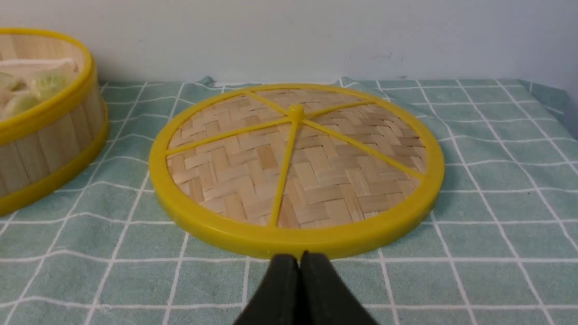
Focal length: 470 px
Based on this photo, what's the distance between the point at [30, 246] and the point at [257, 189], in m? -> 0.167
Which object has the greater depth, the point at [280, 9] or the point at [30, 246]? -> point at [280, 9]
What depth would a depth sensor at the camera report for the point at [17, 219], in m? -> 0.361
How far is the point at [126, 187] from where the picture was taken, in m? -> 0.392
